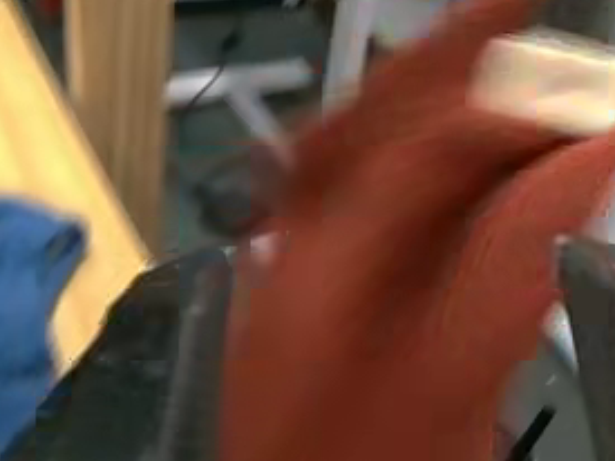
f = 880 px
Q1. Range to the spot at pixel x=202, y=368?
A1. 7.8 centimeters

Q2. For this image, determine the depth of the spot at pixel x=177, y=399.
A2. 7.1 centimeters

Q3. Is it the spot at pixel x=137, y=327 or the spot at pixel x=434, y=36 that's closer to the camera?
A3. the spot at pixel x=137, y=327

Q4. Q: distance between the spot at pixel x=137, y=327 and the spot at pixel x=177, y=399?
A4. 1.1 centimeters

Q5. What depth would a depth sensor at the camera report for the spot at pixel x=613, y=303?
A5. 8.7 centimeters

